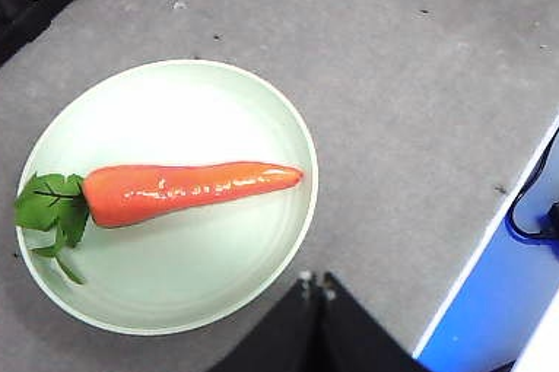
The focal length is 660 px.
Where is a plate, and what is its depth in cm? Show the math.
Pixel: (171, 273)
Edges: (167, 62), (167, 333)
Size in the image = 333 - 62 = 271 px
Physical size ≈ 19.0 cm
Depth = focal length × physical size / size in the image = 660 × 19.0 / 271 = 46.3 cm
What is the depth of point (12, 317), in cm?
42.7
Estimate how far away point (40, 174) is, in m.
0.440
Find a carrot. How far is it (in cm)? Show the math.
Pixel: (126, 196)
Edges: (87, 201), (288, 167)
Size in the image = √((288 - 87)² + (201 - 167)²) = 204 px
Physical size ≈ 13.0 cm
Depth = focal length × physical size / size in the image = 660 × 13.0 / 204 = 42.1 cm
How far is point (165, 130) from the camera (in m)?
0.476
